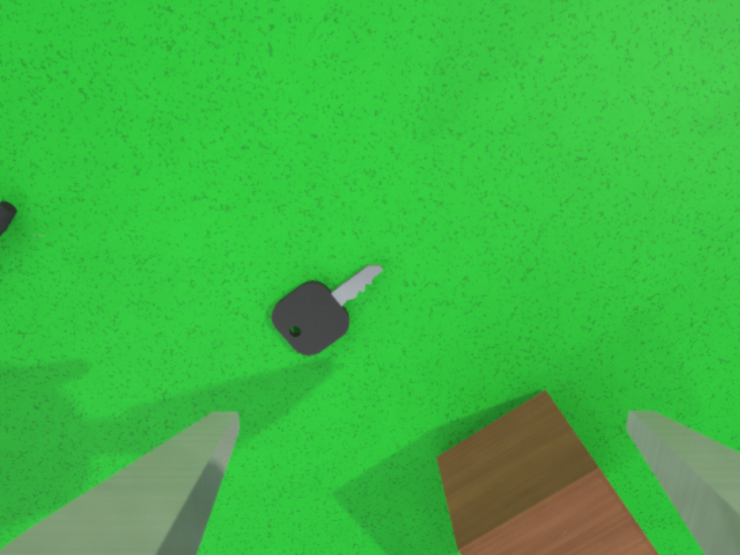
[INFO] the cube at <544, 517>–the key at <318, 312> distance: 3.7 in
[INFO] the cube at <544, 517>/the spot at <296, 305> closer to camera: the cube at <544, 517>
[INFO] camera-to-spot at <505, 477> distance: 6.6 in
[INFO] depth to the key at <318, 312>: 7.1 in
[INFO] the spot at <164, 72> camera distance: 6.3 in
